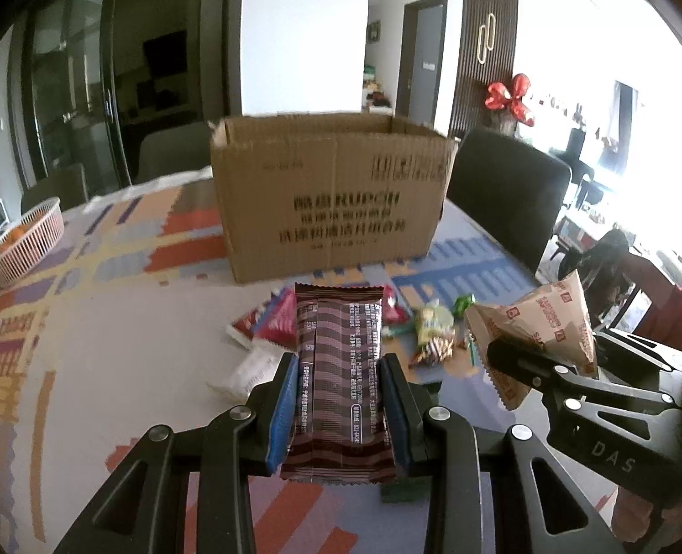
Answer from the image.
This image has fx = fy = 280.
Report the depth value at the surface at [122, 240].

Depth: 0.354m.

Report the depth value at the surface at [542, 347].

Depth: 0.118m.

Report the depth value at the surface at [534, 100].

Depth: 1.930m.

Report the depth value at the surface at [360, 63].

Depth: 1.102m.

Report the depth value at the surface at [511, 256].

Depth: 0.358m.

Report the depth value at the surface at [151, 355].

Depth: 0.208m.

